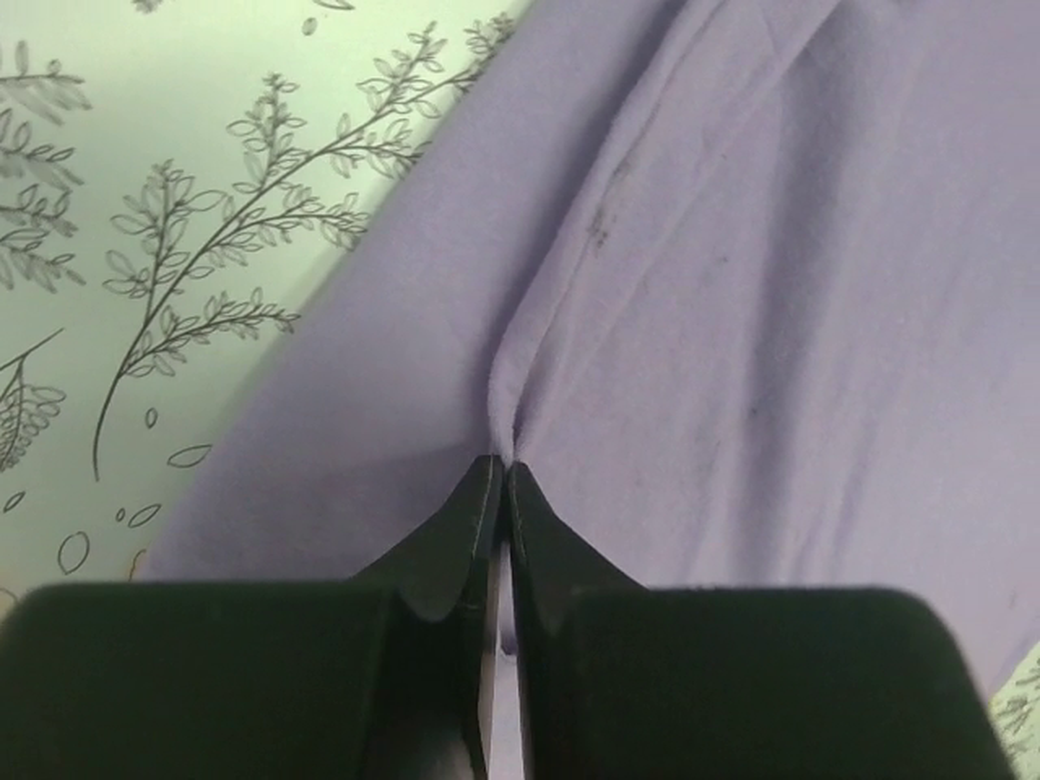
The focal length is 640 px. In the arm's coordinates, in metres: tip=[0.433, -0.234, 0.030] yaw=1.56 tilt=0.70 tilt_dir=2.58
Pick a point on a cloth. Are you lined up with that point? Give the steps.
Cloth: pixel (732, 299)
Spot straight below the gripper: (483, 455)
Error right in the picture ~ 0.071 m
Error up in the picture ~ 0.036 m
Picture right, in the arm's axes = (cos(yaw), sin(yaw)) = (cos(1.56), sin(1.56)) = (0.011, 1.000)
Picture up, in the arm's axes = (-sin(yaw), cos(yaw)) = (-1.000, 0.011)
Move = error right * picture right + error up * picture up = 0.071 * (0.011, 1.000) + 0.036 * (-1.000, 0.011) = (-0.035, 0.071) m
Target = tip + move = (0.433, -0.234) + (-0.035, 0.071) = (0.398, -0.163) m
Length of the move = sqrt((-0.035)**2 + 0.071**2) = 0.079 m
Lined up (within 0.02 m)? 0.079 >= 0.02, so no
